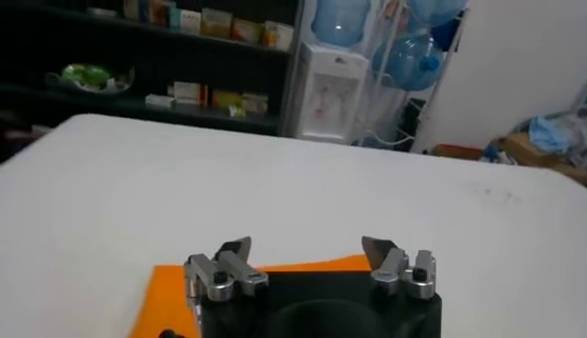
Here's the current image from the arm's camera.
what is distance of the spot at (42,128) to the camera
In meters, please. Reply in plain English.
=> In this image, the depth of the spot at (42,128) is roughly 1.58 metres.
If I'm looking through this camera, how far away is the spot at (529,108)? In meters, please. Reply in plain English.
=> The depth of the spot at (529,108) is 2.11 metres.
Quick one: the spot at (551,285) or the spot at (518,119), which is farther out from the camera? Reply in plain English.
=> Of the pair the spot at (518,119) and the spot at (551,285), the one farther out is the spot at (518,119).
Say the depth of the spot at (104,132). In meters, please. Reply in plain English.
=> From the lens, the spot at (104,132) is about 0.56 metres away.
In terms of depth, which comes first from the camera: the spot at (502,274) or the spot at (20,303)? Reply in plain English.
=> Of the spot at (502,274) and the spot at (20,303), the camera is closer to the spot at (20,303).
